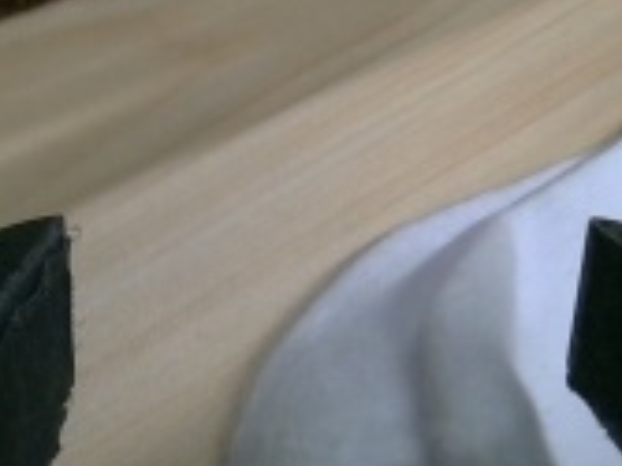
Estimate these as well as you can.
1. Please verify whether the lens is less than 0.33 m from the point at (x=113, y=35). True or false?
true
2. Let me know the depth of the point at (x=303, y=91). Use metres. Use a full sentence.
The estimated depth of the point at (x=303, y=91) from the camera is 0.18 m.
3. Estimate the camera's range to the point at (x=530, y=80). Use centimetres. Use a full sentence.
In camera coordinates, the point at (x=530, y=80) has a depth of 19 cm.
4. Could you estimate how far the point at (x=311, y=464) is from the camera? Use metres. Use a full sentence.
Measured from the camera, the point at (x=311, y=464) is 0.13 m away.
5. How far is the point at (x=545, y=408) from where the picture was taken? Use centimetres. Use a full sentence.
In camera coordinates, the point at (x=545, y=408) has a depth of 13 cm.
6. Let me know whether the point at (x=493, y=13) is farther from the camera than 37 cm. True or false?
false
